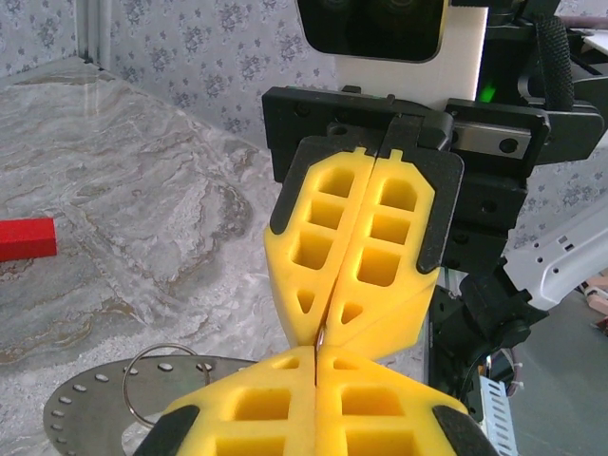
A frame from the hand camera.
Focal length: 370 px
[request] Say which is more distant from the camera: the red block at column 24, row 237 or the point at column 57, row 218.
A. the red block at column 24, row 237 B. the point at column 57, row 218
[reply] B. the point at column 57, row 218
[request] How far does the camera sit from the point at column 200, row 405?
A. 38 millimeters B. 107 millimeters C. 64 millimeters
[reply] C. 64 millimeters
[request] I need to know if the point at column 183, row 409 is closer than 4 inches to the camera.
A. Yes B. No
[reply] A. Yes
